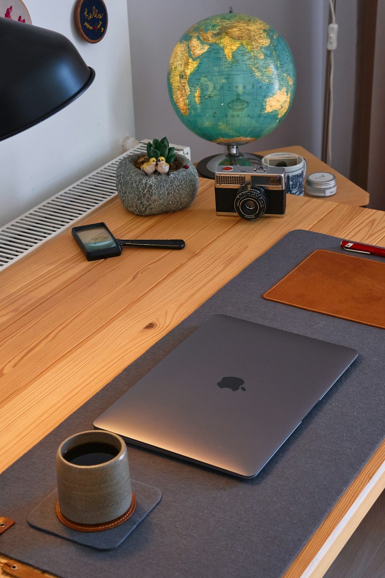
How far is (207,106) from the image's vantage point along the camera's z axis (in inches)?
58.2

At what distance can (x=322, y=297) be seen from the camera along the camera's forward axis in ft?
3.51

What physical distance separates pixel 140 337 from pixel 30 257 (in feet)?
1.02

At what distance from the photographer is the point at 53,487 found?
78 centimetres

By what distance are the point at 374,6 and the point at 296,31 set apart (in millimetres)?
229

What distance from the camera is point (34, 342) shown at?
1.03 m

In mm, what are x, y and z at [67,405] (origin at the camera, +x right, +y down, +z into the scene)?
(-147, 136, 903)

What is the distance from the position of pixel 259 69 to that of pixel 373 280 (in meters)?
0.55

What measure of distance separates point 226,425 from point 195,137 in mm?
1337

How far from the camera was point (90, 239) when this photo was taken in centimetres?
126

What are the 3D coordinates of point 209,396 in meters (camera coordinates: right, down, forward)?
(0.02, 0.12, 0.88)

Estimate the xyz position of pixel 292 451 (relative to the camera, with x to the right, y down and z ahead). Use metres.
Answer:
(0.10, 0.17, 0.81)

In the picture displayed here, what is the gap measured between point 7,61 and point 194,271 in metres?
0.53

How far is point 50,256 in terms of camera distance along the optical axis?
1238 mm

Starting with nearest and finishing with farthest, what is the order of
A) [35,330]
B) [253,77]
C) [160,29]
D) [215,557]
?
[215,557] → [35,330] → [253,77] → [160,29]

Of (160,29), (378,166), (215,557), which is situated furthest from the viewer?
(378,166)

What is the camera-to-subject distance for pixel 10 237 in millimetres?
1295

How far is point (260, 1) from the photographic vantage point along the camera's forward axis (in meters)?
2.09

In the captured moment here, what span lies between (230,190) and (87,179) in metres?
0.32

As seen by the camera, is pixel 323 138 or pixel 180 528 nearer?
pixel 180 528

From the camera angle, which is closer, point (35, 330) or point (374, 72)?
point (35, 330)

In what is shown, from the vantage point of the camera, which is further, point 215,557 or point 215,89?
point 215,89

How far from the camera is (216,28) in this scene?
1.46m
